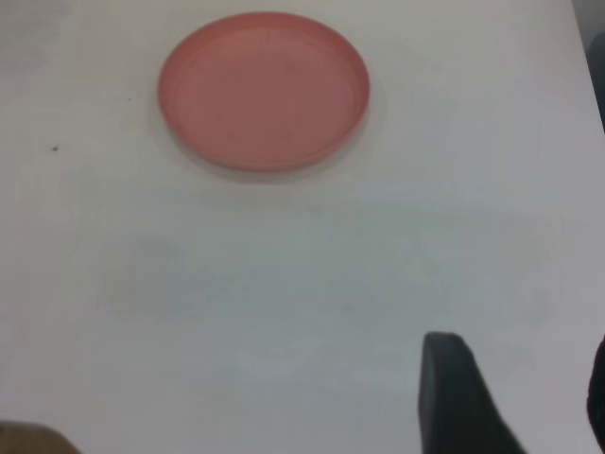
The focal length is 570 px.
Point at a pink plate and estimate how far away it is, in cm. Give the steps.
Location: (263, 90)
Endpoints: (159, 91), (369, 91)
Span in pixels = 369 - 159 = 210 px
Real span: about 20.4 cm
Distance = focal length * real span / span in pixels = 570 * 20.4 / 210 = 55.4 cm
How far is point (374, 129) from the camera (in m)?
0.549
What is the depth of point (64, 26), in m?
0.622
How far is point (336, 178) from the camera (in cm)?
52.0
